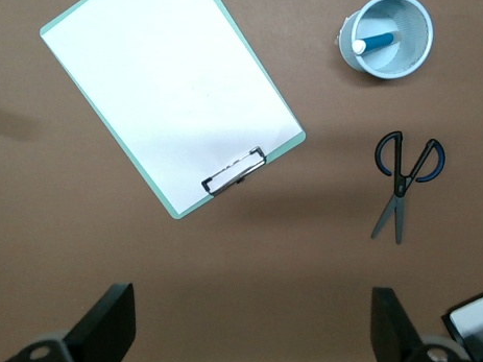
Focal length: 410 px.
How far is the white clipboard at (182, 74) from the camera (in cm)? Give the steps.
Real size ≈ 22.0 cm
Opposite edges: (107, 125), (242, 35)
Size in pixels = sqrt((242 - 107)^2 + (125 - 35)^2) = 162 px
Distance = focal length * real size / size in pixels = 410 * 22.0 / 162 = 55.7 cm
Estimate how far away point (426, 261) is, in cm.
59.2
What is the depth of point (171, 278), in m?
0.589
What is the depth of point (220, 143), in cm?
55.1
